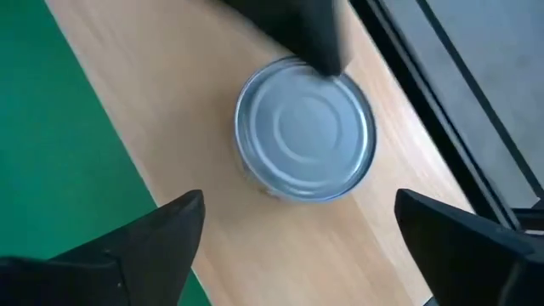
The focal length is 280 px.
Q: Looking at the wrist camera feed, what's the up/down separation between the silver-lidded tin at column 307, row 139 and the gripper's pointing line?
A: 0.7 inches up.
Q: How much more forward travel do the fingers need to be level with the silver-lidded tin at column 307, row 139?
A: Approx. 1.0 inches.
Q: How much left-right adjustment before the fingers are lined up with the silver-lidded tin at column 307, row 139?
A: 0.2 inches right.
